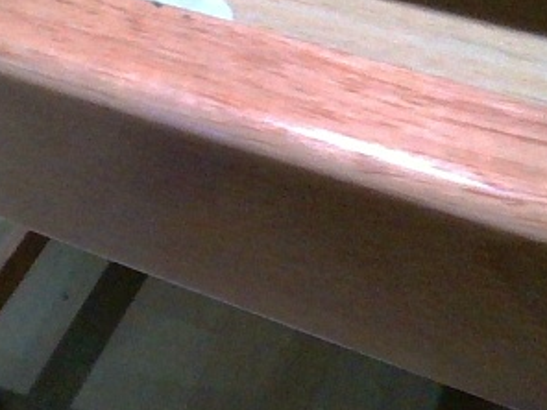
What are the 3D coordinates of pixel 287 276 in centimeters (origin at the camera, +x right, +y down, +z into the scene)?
(0.2, 1.1, 11.3)

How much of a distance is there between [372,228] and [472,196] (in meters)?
0.014

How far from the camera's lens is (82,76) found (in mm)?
98

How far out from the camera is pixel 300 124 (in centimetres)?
9.4

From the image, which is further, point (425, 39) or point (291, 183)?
point (425, 39)

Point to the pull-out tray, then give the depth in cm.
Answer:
(235, 102), 9.5 cm

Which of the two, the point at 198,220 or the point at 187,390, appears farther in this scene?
the point at 187,390

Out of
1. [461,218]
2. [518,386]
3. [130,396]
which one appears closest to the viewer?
[461,218]

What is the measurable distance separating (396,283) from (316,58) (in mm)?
33

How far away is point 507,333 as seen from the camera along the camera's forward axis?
0.105m

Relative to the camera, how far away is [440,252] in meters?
0.097

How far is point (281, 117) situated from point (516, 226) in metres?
0.031

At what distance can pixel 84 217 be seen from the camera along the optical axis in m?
0.123

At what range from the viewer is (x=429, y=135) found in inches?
3.68

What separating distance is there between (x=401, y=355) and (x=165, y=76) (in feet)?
0.191

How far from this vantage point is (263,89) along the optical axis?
0.097 meters

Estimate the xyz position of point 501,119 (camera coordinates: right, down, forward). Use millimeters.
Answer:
(29, -11, 96)

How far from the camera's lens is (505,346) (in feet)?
0.352
